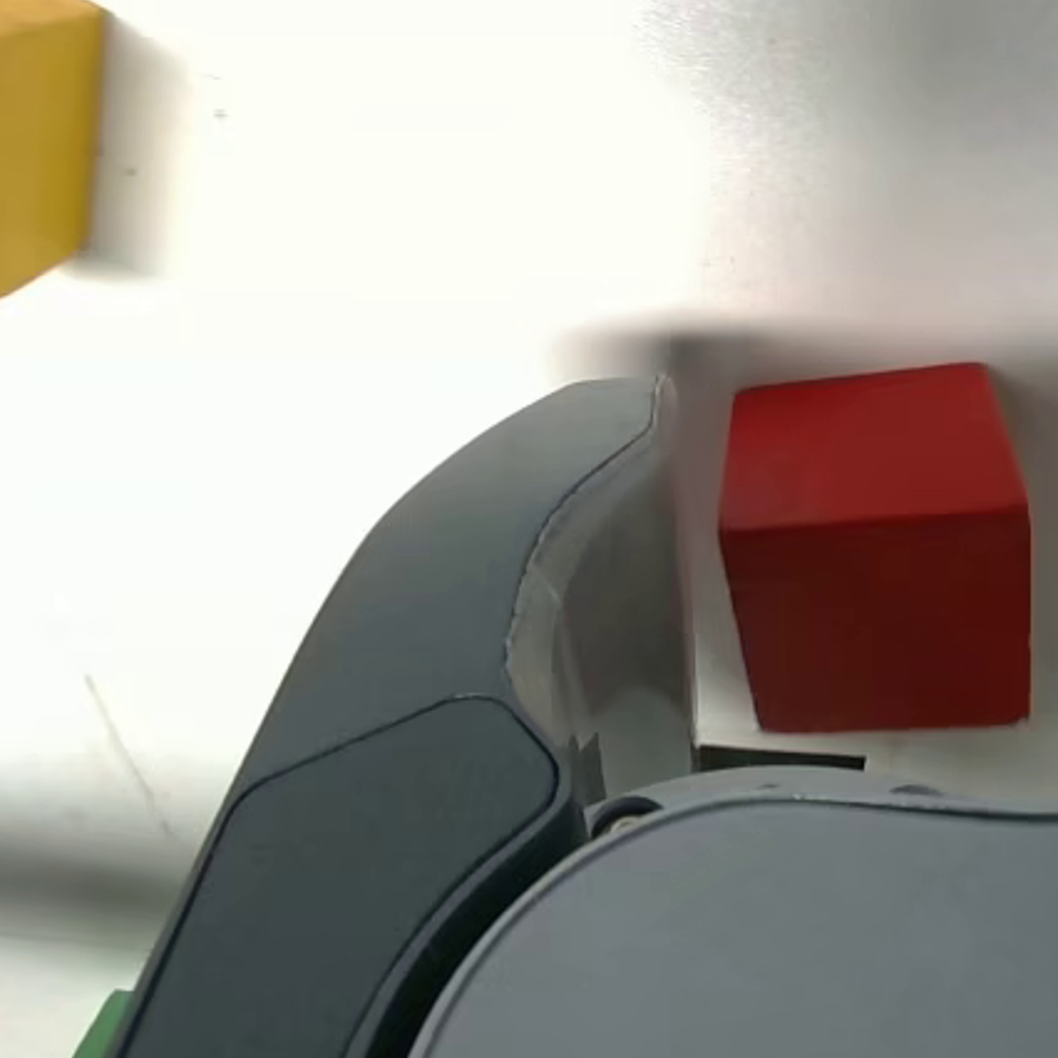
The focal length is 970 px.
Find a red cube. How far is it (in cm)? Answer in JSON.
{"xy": [872, 500], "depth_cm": 12.9}
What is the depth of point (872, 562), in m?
0.129
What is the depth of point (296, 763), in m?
0.072
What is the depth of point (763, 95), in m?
0.135
